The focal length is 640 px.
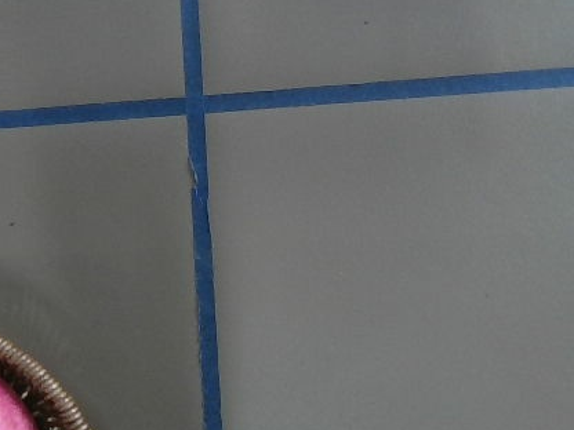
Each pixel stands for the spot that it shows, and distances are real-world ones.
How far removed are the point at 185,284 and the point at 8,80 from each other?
0.15 meters

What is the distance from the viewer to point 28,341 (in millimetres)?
362

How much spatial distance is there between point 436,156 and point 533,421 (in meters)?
0.15

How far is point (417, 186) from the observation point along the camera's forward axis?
35.1 cm

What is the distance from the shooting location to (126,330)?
0.36 metres

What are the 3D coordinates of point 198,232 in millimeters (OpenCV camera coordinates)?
(-50, 10, 356)

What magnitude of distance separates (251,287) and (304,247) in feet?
0.12

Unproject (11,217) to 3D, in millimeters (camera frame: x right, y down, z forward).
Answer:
(-158, 1, 359)

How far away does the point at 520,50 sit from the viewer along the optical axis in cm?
34.6

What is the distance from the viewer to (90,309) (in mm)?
360

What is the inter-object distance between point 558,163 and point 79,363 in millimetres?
286

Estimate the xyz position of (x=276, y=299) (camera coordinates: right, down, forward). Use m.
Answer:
(-0.006, 0.047, 0.357)

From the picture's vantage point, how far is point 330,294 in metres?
0.36

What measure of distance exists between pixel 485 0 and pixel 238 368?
24.2cm

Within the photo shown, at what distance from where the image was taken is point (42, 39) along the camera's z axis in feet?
1.16

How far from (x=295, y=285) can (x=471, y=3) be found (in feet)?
0.59

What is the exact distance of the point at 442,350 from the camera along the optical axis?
0.36 m

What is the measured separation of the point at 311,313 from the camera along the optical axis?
357mm
